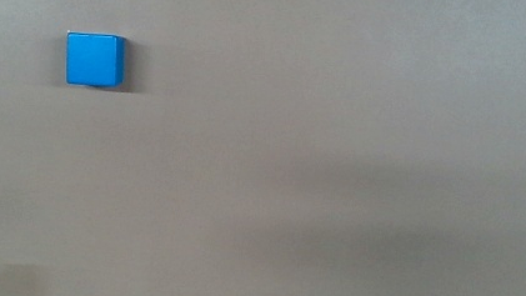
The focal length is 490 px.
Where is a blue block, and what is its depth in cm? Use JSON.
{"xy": [96, 55], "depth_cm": 48.1}
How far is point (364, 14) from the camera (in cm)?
51.1
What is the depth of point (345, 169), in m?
0.54
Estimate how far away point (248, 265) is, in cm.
56.7
